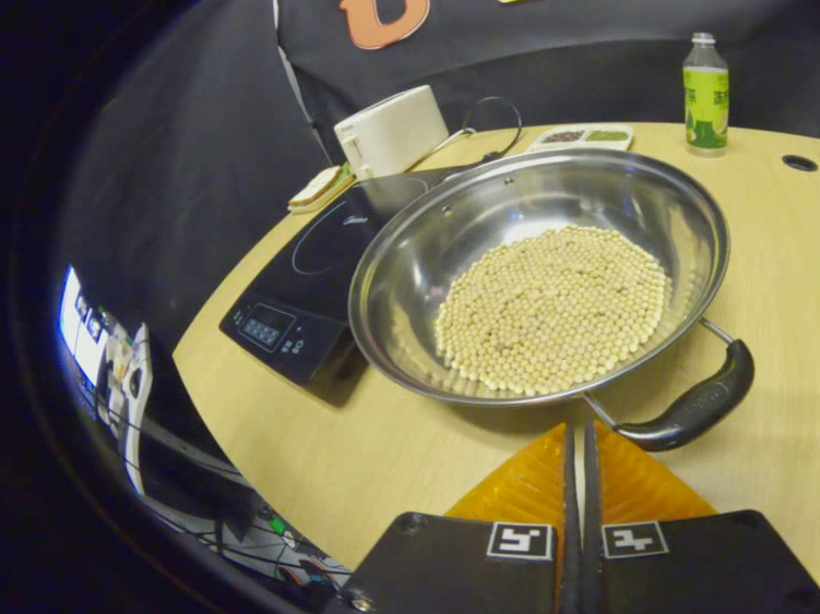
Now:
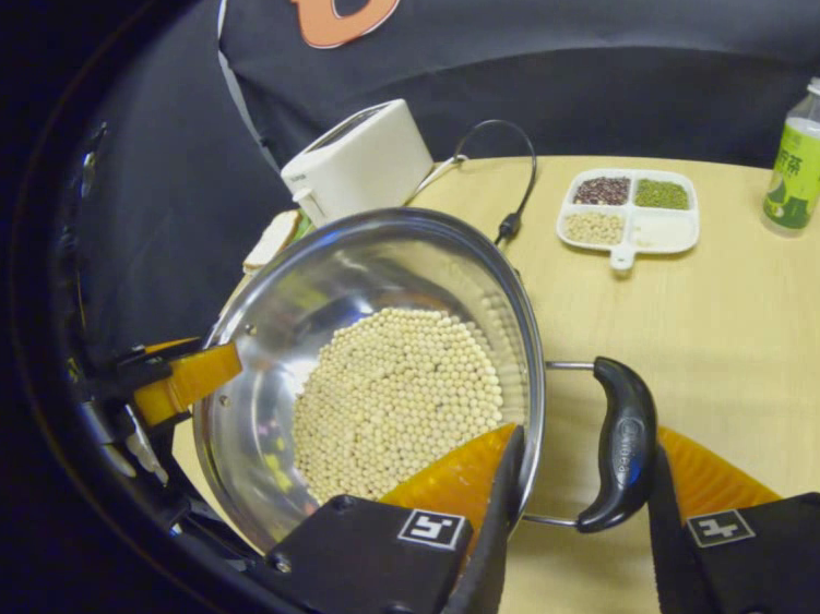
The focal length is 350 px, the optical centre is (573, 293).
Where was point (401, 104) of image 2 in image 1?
[425, 88]
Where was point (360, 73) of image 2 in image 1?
[398, 70]
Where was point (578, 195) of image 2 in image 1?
[544, 140]
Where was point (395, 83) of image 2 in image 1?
[424, 77]
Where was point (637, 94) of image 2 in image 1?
[606, 79]
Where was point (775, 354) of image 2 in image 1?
hidden
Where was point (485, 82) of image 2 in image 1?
[491, 75]
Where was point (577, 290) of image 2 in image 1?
hidden
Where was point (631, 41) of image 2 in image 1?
[598, 39]
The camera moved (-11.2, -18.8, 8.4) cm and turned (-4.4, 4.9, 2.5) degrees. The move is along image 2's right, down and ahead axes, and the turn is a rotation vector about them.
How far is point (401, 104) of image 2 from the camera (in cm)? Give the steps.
Same point in image 1: (425, 88)
Lens distortion: too large to triangulate
Depth ≈ 41.8 cm
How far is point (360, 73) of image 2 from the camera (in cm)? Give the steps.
Same point in image 1: (398, 70)
Lens distortion: too large to triangulate
Depth ≈ 45.8 cm
